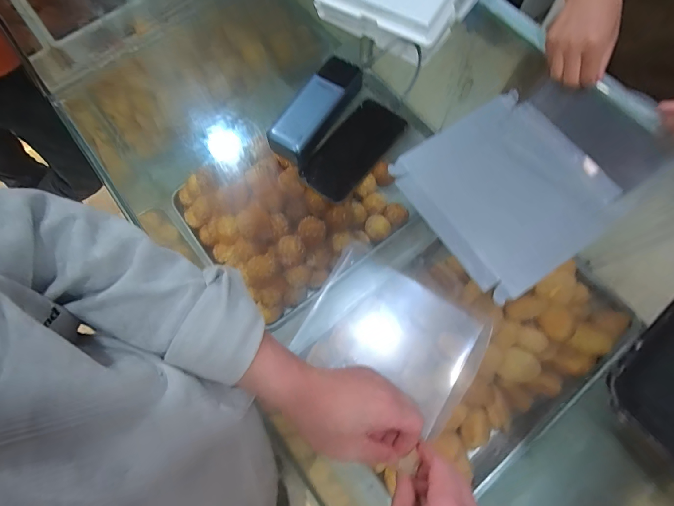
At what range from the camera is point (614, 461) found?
564 mm

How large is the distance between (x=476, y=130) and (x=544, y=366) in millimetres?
457

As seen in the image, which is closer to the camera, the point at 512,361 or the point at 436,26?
the point at 436,26

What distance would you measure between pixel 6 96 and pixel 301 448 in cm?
102.2

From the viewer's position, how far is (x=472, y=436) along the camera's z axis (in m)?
0.630

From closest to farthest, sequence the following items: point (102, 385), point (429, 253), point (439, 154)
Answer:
point (102, 385)
point (439, 154)
point (429, 253)

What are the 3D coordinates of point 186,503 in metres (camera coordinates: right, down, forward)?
(-0.098, 0.162, 0.229)

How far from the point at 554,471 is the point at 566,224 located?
1.350 feet

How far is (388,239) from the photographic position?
0.758 meters

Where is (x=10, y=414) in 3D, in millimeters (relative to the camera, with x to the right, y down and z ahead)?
(-163, 81, 176)

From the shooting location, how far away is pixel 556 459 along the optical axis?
23.28 inches

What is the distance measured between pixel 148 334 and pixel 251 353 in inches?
3.32

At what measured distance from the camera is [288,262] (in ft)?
2.203

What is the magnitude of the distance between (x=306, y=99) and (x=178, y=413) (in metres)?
0.375

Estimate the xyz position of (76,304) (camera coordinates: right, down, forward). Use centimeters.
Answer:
(-19.9, 3.9, 26.9)

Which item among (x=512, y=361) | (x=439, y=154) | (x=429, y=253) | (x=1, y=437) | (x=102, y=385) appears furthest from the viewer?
(x=429, y=253)

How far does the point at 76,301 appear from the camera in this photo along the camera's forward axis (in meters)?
0.270

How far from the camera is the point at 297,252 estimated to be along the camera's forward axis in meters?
0.672

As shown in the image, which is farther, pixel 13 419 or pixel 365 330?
pixel 365 330

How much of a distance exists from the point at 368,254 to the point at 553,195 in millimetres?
355

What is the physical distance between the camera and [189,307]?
0.291 meters

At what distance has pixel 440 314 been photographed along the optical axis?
687mm

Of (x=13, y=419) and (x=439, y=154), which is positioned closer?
(x=13, y=419)
